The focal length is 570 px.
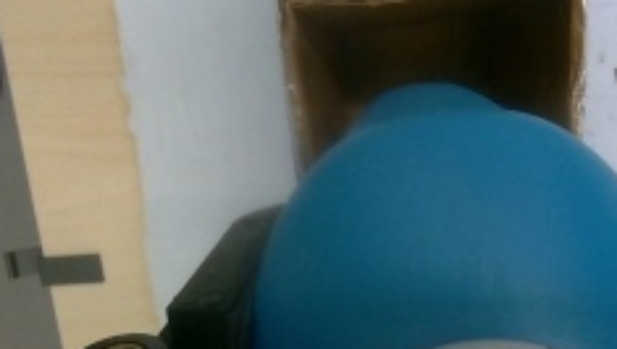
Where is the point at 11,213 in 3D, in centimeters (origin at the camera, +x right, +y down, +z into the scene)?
(-60.8, 8.5, 128.2)

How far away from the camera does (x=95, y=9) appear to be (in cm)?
39.6

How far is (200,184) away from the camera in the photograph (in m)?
0.40

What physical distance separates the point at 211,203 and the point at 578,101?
0.885 feet

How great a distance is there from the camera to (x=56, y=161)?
42.4 cm

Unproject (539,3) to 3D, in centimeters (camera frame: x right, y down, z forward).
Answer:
(9.2, -6.8, 22.0)

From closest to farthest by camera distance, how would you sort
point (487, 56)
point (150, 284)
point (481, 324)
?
point (481, 324)
point (487, 56)
point (150, 284)

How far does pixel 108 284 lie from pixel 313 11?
0.989 feet

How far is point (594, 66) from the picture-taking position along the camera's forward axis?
0.33m

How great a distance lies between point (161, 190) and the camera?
409 millimetres

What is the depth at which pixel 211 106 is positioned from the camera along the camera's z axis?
1.271ft

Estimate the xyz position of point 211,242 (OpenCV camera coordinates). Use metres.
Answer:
(-0.065, 0.048, 0.405)

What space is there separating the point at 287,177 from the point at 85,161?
0.470 ft

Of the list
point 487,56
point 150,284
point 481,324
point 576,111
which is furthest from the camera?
point 150,284

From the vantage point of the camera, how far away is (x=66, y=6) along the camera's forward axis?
1.312 ft

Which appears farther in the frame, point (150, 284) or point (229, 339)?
point (150, 284)

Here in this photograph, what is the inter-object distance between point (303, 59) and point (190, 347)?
158mm

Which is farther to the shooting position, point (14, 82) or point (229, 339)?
point (14, 82)

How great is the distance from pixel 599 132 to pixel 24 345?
1334mm

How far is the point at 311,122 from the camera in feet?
0.72

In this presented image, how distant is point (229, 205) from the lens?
0.40 meters

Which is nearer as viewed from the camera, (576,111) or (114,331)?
(576,111)

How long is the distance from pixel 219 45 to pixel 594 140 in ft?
0.81
